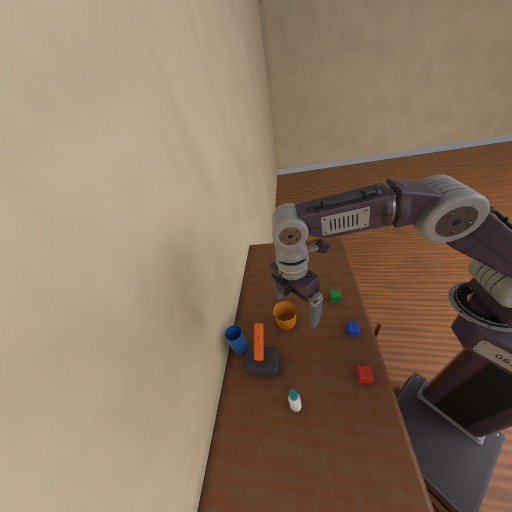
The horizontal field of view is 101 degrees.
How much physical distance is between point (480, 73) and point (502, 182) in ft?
6.839

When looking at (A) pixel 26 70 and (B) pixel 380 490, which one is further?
(B) pixel 380 490

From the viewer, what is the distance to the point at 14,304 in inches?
9.48

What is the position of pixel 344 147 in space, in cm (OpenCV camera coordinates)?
(185.0, -226.8, 436.6)

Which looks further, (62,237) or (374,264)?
(374,264)

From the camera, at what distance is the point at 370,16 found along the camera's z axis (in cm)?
315.4

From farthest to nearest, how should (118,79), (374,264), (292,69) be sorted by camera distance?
(292,69), (374,264), (118,79)

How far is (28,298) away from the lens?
0.832ft

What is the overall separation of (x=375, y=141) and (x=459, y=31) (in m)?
1.658

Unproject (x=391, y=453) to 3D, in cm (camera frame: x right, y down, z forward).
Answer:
(38.4, 56.0, 59.2)

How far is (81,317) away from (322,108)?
4.899 meters

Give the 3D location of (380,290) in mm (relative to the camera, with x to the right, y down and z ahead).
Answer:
(1184, 328, 1987)

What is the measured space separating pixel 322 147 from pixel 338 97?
33.55 inches

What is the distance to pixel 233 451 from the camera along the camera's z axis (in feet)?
2.156

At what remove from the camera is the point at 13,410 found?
0.234 meters

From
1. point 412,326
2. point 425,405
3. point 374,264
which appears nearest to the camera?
point 425,405

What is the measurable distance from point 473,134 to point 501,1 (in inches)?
70.37

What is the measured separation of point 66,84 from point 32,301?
0.320 metres

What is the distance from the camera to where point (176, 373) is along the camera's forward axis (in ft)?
1.744

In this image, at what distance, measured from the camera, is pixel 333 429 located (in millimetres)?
652

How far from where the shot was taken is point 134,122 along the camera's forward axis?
449 millimetres

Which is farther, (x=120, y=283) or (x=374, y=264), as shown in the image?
(x=374, y=264)

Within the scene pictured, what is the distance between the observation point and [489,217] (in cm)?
32.7
